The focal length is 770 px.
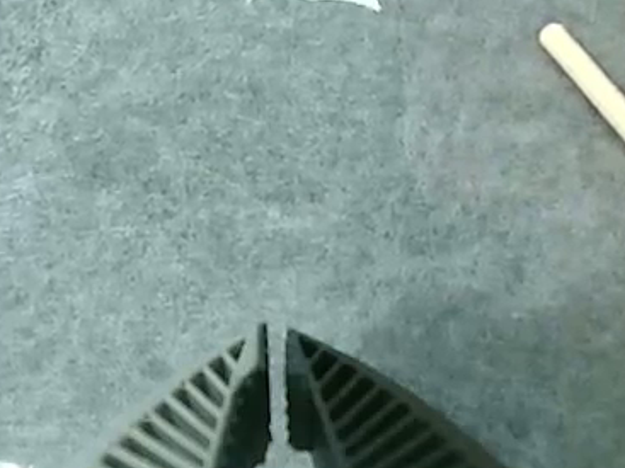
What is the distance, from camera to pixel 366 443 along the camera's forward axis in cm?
10.1

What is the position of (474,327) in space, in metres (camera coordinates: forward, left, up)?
(0.155, -0.033, -0.019)

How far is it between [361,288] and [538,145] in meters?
0.048

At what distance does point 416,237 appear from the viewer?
162 millimetres

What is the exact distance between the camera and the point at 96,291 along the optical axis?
177 mm

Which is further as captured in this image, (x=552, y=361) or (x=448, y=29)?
(x=448, y=29)

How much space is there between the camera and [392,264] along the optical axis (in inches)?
6.36

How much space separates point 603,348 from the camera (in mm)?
148

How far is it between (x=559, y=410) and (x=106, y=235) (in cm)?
10.6

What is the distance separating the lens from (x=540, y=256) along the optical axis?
155 millimetres

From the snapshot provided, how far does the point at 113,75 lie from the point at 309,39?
0.162 feet

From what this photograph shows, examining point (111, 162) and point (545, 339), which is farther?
point (111, 162)

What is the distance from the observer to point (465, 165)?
0.533 feet

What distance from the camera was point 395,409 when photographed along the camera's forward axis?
0.107m

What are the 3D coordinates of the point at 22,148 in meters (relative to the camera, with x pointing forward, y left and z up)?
(0.190, 0.071, 0.021)

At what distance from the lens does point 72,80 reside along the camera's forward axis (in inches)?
7.53

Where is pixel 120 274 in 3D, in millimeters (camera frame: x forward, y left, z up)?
(176, 44, -9)

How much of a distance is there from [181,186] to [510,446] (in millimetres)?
91

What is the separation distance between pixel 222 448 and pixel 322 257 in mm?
71

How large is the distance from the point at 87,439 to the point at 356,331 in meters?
0.064

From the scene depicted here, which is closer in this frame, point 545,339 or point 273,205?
point 545,339
